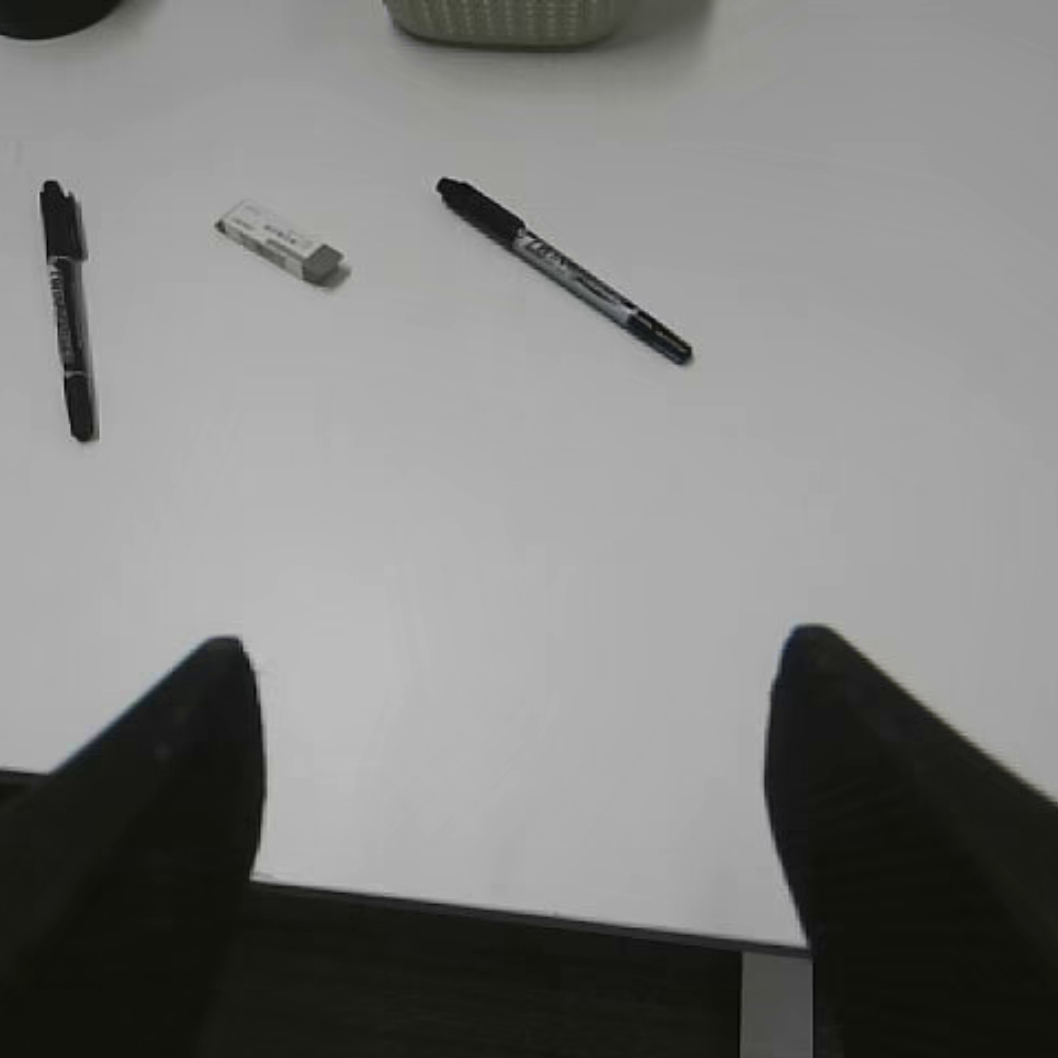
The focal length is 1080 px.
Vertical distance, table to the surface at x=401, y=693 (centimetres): 0
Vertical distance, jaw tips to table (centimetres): 22
